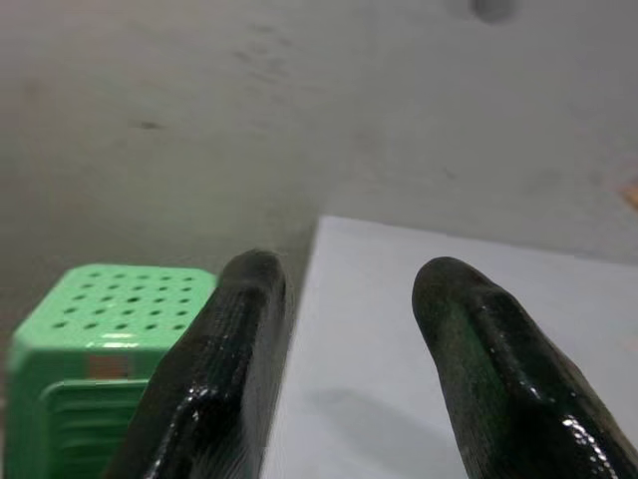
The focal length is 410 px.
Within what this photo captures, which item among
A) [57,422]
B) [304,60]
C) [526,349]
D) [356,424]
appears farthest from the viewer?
[304,60]

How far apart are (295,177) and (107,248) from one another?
1.516ft

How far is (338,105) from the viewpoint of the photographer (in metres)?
0.84

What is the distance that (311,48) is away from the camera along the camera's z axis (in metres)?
0.81

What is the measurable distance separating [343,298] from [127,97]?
2.192 ft

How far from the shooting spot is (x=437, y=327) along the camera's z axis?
3.53 inches

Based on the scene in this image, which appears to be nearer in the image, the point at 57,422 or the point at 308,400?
the point at 308,400

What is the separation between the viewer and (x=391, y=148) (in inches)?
33.81

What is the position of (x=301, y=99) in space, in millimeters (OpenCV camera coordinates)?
(-49, -286, 832)

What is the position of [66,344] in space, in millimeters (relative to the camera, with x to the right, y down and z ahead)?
(-337, 139, 522)

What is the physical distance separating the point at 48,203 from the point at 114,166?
17.9 cm

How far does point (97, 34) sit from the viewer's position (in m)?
0.80

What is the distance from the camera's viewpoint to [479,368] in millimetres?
68

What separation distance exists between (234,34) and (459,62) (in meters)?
0.46

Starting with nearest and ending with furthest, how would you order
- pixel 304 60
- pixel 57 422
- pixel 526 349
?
pixel 526 349 → pixel 57 422 → pixel 304 60

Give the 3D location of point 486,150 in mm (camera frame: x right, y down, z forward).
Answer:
(343, -187, 858)

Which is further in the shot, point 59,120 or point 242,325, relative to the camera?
point 59,120

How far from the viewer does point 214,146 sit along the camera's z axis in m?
0.85

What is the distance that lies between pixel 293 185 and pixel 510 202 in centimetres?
47.4

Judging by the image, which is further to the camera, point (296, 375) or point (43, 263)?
point (43, 263)

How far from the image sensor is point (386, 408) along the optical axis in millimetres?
299

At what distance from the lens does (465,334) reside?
74 mm

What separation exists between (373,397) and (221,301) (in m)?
0.27
